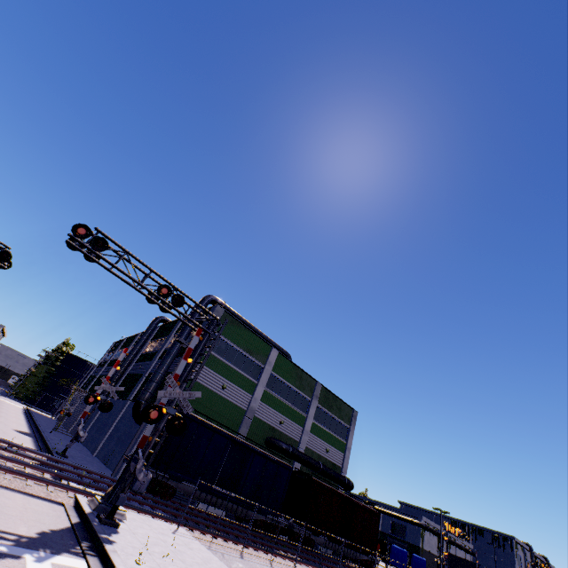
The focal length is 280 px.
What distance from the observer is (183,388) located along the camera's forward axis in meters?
12.6

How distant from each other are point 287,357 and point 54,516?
957 inches

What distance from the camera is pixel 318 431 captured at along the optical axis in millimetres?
33125

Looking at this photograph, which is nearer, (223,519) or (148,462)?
(148,462)

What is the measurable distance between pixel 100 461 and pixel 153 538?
57.7 ft

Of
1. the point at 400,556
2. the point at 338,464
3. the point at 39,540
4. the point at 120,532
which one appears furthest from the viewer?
the point at 400,556

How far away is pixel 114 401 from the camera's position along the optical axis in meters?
31.4

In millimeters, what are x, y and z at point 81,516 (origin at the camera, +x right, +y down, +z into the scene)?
(-7118, 8177, 9969)

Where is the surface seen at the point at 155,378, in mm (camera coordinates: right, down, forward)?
(-10583, 7800, 23438)

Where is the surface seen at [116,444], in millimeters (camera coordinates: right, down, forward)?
(-13852, 13264, 23516)

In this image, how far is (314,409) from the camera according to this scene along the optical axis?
3328cm

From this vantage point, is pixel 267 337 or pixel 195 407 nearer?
pixel 195 407

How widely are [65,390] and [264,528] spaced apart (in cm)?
6468

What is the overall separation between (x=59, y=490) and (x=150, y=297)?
8.40 metres

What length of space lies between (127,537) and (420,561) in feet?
162

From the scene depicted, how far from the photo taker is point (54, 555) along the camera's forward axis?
7.02 m

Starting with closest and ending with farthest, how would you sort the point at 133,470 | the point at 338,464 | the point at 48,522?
the point at 48,522
the point at 133,470
the point at 338,464

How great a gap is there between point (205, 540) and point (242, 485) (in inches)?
267

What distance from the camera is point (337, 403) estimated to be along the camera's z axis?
3653cm

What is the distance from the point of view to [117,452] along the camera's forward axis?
22391 millimetres

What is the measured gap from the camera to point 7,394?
58906mm

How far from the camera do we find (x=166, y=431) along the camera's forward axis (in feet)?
39.5

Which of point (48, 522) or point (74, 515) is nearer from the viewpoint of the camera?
point (48, 522)
